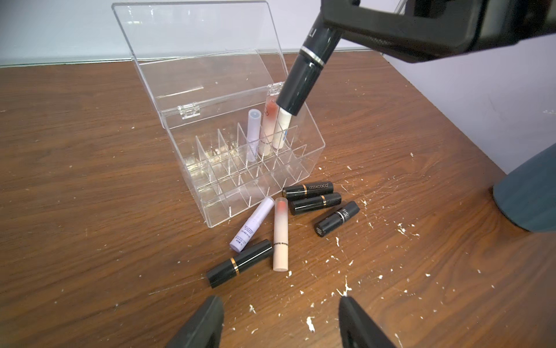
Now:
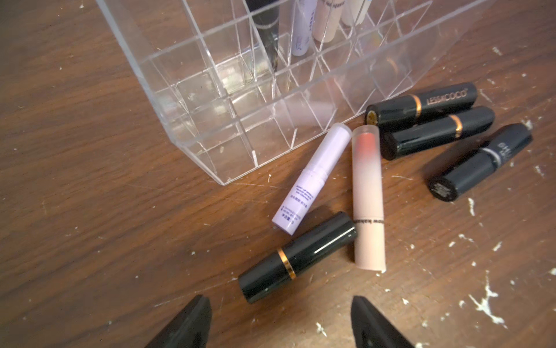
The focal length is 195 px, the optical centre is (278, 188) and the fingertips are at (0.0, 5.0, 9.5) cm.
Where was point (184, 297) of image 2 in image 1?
[169, 289]
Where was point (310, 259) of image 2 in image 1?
[247, 263]
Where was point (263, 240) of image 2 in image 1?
[222, 256]
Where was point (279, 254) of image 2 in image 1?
[231, 260]
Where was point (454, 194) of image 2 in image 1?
[323, 232]
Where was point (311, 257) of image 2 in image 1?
[248, 261]
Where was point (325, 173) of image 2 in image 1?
[260, 220]
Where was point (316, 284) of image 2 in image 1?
[251, 282]
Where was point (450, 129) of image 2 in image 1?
[320, 202]
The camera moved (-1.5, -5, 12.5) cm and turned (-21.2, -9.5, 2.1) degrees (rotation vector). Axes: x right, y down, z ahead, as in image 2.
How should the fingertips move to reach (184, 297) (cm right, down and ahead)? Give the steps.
In image 1: (169, 289)
Lens distortion: small
With the camera's turn undone = (169, 289) rotated by (21.2, 9.5, -2.1) degrees = (219, 208)
Parallax in y = 208 - 297 = -89 px
Pixels from centre = 208 - 188 = 20 px
Depth = (focal length · move down - pixels from centre · move ahead) / parallax = (195 · (-5) - 20 · 12.5) / (-89) = (-975 - 250) / (-89) = -1225 / (-89) = 13.8 cm
Right of the camera ≈ -6.6 cm
Down from the camera ≈ 7.2 cm
From the fingertips = (right, down, depth) - fingertips = (-6.6, 7.2, 13.8) - (0.0, 5.0, 9.5) = (-6.6, 2.2, 4.3) cm
Between the fingers? no
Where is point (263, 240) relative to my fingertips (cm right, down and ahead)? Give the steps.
In image 1: (222, 256)
Lens distortion: small, but non-square pixels can throw off triangulation
Estimated depth ≈ 14.1 cm
Right of the camera ≈ -1.1 cm
Down from the camera ≈ 3.5 cm
From the fingertips = (right, down, depth) - fingertips = (-1.1, 3.5, 14.1) - (0.0, 5.0, 9.5) = (-1.1, -1.5, 4.6) cm
Between the fingers? no
